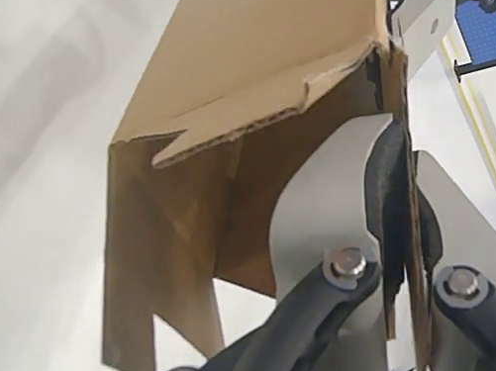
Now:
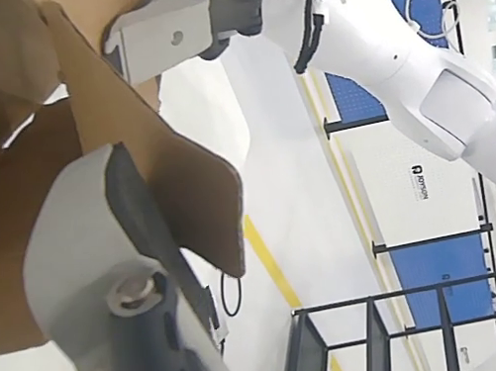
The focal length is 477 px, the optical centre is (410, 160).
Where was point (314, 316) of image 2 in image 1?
hidden
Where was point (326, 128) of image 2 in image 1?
[456, 70]
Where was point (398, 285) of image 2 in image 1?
out of view
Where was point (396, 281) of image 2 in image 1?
out of view
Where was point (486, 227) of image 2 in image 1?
out of view
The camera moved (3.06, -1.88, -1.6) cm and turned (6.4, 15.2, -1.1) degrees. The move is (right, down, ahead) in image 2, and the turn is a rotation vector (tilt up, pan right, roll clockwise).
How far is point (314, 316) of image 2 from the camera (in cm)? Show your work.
Same point in image 1: hidden, so can't triangulate
Depth: about 249.6 cm
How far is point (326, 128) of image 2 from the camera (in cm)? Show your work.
Same point in image 1: (456, 70)
Lens distortion: small
With the camera's turn undone = (456, 70) rotated by (-6.4, -15.2, 1.1) degrees = (330, 124)
Parallax in x = 330 - 326 = 4 px, too small to triangulate
Depth: about 359.5 cm
